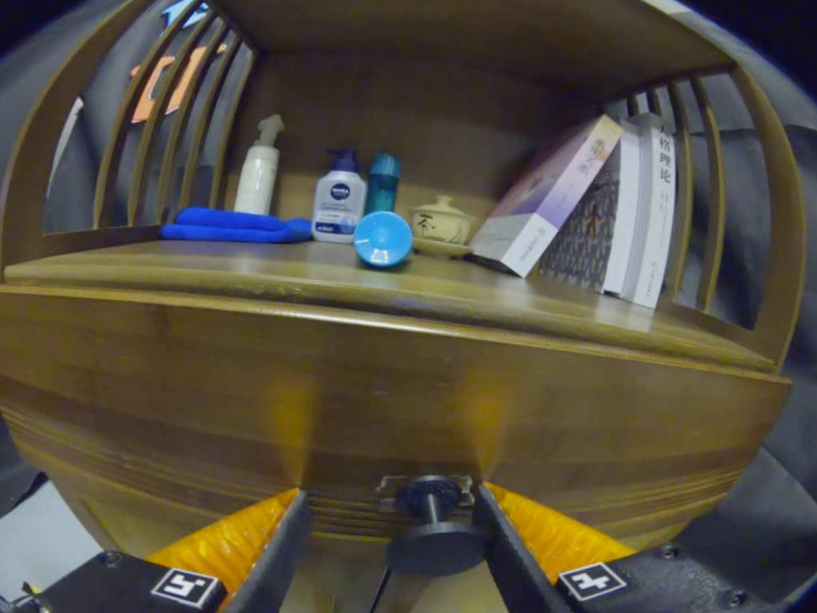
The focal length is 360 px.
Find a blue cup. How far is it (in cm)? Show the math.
Location: (382, 232)
Opposite edges: (354, 239), (412, 239)
Span in the image = 412 − 354 = 58 px
Real span ≈ 3.0 cm
Distance = focal length × real span / span in the image = 360 × 3.0 / 58 = 18.6 cm
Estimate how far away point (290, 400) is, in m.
0.12
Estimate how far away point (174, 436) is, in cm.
12.6
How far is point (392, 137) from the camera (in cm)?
38.8
